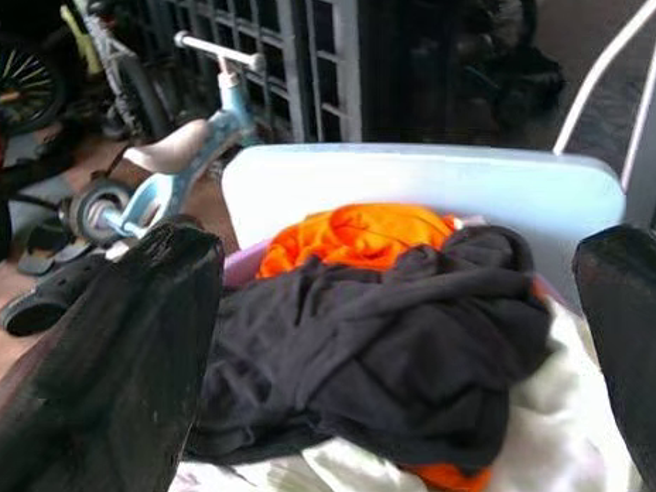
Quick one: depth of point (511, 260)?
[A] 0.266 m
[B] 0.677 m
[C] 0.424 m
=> C
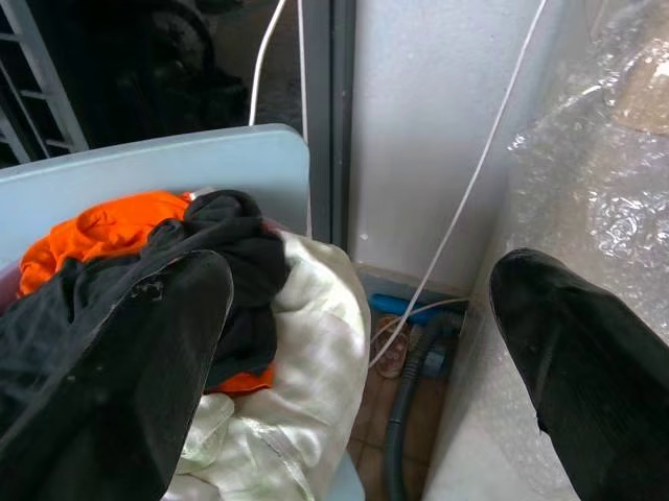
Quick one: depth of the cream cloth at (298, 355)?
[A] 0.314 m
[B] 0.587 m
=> A
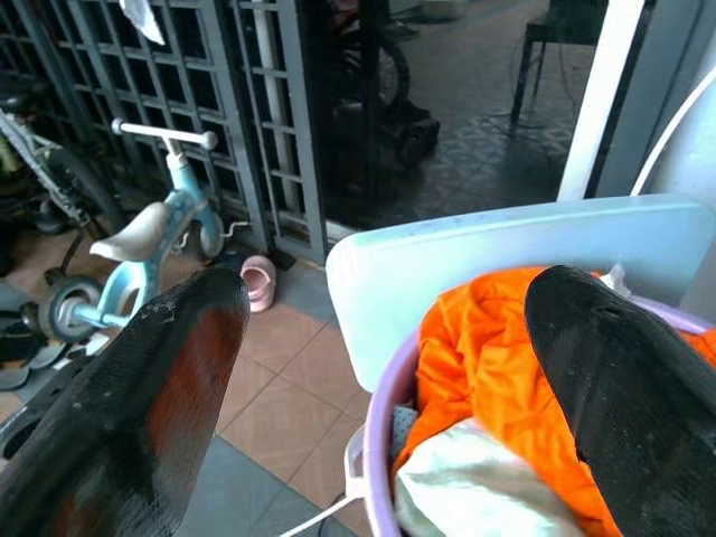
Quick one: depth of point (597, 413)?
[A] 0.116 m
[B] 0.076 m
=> B
